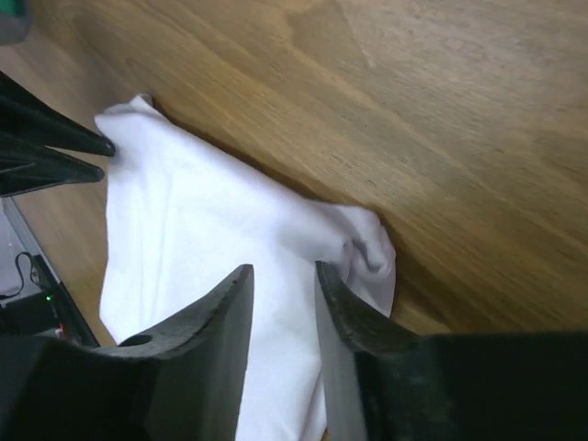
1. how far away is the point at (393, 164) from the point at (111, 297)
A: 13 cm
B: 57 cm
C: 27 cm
C
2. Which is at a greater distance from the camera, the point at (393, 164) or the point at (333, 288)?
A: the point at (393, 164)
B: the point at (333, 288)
A
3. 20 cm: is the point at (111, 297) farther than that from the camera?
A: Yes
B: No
A
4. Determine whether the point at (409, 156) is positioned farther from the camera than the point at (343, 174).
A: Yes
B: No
B
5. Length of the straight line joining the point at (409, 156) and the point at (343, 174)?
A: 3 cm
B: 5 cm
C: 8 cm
A
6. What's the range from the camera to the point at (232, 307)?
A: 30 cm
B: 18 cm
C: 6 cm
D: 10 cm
D
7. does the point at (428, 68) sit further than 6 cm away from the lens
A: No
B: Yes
B
